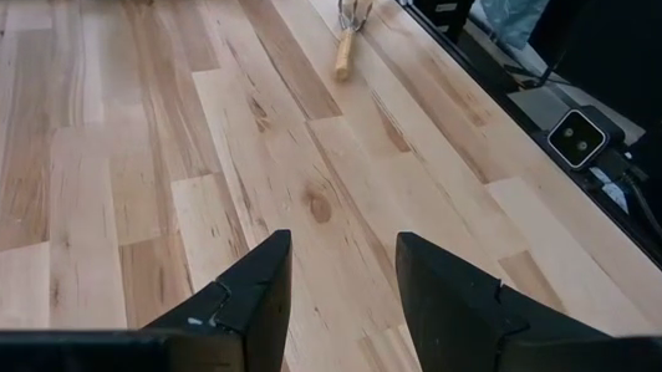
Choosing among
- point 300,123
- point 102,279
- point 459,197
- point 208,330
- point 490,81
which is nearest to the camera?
point 208,330

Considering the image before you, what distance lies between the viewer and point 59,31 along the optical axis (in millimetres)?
434

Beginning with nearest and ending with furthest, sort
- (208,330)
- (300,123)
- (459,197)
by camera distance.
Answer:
1. (208,330)
2. (459,197)
3. (300,123)

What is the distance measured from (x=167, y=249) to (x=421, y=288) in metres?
0.24

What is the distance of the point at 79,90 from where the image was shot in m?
0.38

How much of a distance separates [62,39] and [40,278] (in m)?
0.30

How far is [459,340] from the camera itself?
0.235ft

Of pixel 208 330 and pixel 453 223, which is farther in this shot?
pixel 453 223

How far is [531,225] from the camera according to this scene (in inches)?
13.96

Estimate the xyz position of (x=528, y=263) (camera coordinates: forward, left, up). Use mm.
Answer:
(328, -158, -62)

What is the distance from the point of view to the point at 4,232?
27.4 cm

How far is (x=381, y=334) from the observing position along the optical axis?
0.890ft

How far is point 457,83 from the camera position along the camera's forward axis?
0.48 meters

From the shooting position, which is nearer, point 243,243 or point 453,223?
point 243,243

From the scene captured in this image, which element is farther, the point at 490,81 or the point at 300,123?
the point at 490,81

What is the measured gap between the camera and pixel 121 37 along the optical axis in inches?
17.46

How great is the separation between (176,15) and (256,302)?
1.686ft

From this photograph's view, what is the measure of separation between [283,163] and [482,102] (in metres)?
0.25

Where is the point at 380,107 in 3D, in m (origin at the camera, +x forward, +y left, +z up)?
(0.431, -0.052, 0.083)

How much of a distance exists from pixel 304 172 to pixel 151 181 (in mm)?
128

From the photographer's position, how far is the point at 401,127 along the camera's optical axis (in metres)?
0.41

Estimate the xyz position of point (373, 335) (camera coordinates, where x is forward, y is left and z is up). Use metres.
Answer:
(0.270, -0.028, -0.100)

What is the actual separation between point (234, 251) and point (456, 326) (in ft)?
0.79
